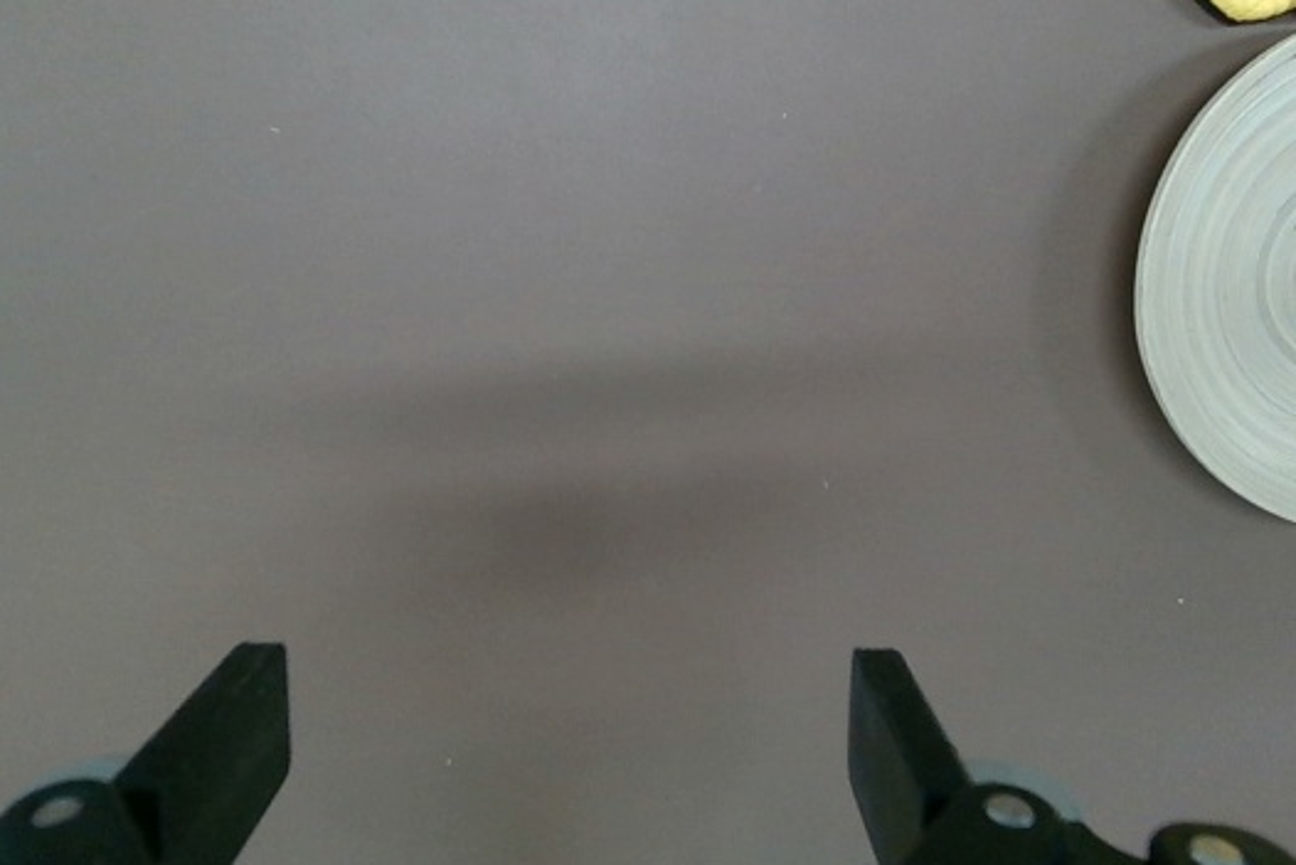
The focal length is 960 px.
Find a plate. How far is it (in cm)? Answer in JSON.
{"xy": [1275, 272], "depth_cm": 53.8}
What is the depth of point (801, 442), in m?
0.56
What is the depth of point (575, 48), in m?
0.52
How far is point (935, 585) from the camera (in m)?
0.57
